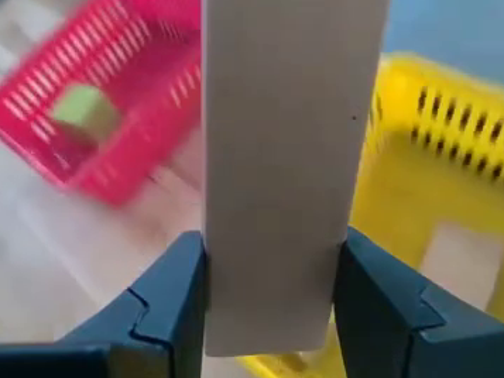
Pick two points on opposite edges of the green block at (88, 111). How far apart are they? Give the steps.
Actual span: about 3.7 cm
Edges: (67, 133), (106, 94)
Apparent span = sqrt((106 - 67)^2 + (133 - 94)^2) = 55 px
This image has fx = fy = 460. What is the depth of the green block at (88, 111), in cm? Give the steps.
Distance from the camera = focal length * actual span / apparent span = 460 * 3.7 / 55 = 30.9 cm
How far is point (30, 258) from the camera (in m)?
0.290
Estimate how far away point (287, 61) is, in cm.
7.3
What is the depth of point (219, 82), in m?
0.075
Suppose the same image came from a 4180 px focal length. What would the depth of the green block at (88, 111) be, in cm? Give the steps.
Distance from the camera = focal length * actual span / apparent span = 4180 * 3.7 / 55 = 281.2 cm
